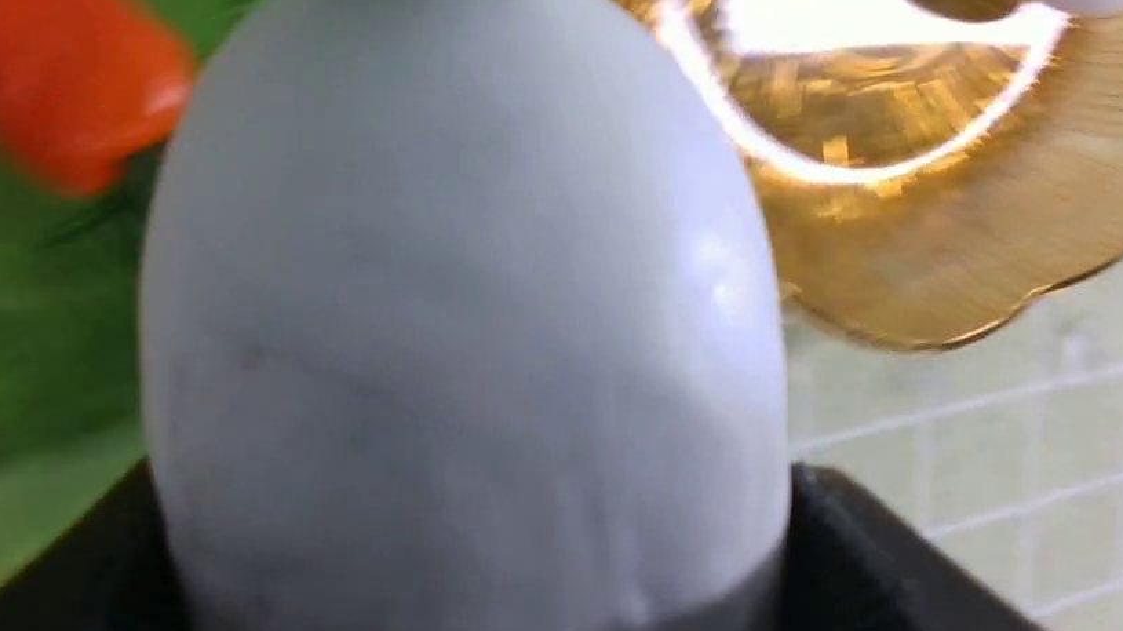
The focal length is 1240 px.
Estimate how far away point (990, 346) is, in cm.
39.7
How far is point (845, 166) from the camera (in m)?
0.356
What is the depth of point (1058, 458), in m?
0.416
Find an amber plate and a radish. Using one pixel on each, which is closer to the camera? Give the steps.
Amber plate: pixel (974, 134), depth ≈ 37.7 cm
Radish: pixel (466, 385), depth ≈ 7.9 cm
Compare the depths: 7.9 < 37.7
Answer: radish
